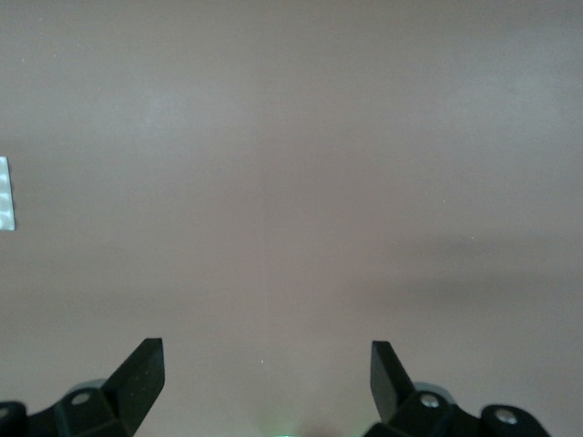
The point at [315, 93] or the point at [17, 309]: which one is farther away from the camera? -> the point at [17, 309]
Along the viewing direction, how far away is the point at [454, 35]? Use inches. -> 20.9 inches
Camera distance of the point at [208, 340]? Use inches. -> 25.1 inches
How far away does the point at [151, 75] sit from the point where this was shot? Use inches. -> 22.3 inches
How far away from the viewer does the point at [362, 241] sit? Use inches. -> 23.3 inches
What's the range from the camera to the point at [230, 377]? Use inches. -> 25.5 inches
